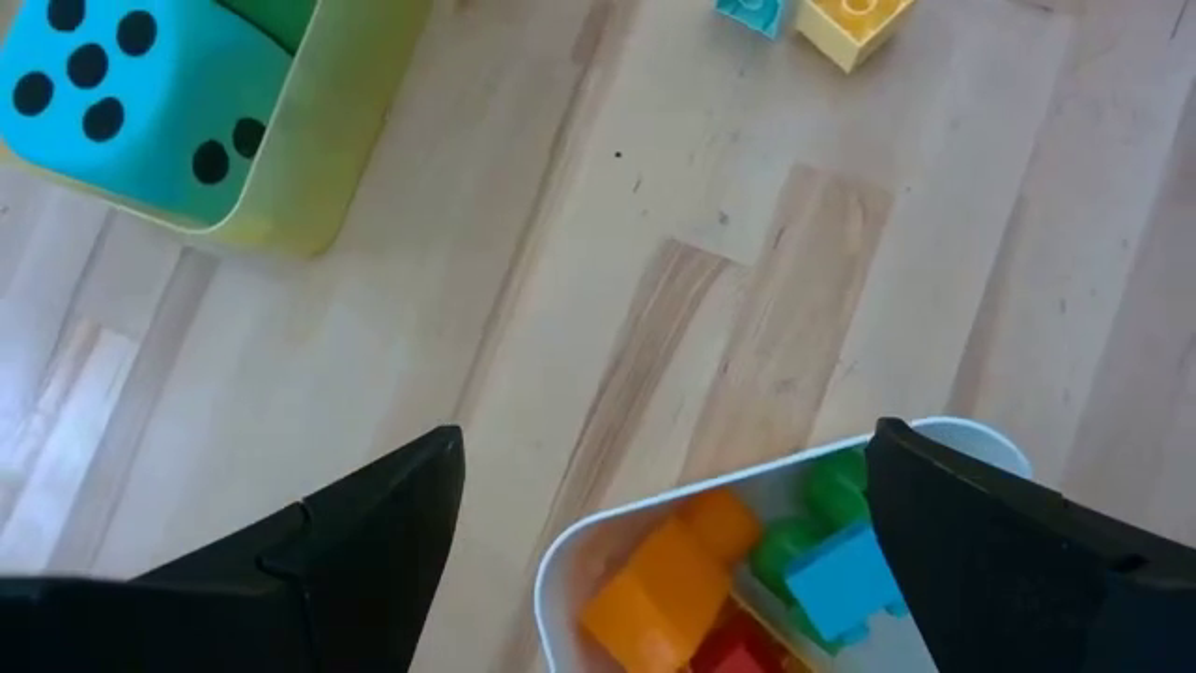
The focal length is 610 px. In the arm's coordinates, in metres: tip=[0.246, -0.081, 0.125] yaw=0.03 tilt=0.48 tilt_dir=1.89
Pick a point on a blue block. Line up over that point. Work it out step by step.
Blue block: pixel (841, 580)
Spot straight below the gripper: (680, 426)
Offset right in the picture: about 0.047 m
Offset up in the picture: about -0.041 m
Picture right, in the arm's axes = (cos(yaw), sin(yaw)) = (cos(0.03), sin(0.03)) = (1.000, 0.030)
Picture up, in the arm's axes = (-sin(yaw), cos(yaw)) = (-0.030, 1.000)
Move = offset right * picture right + offset up * picture up = 0.047 * (1.000, 0.030) + (-0.041) * (-0.030, 1.000) = (0.048, -0.040) m
Target = tip + move = (0.246, -0.081) + (0.048, -0.040) = (0.294, -0.121) m
Length of the move = sqrt(0.048^2 + (-0.040)^2) = 0.062 m
Lined up already (within 0.02 m)? 0.062 >= 0.02, so no
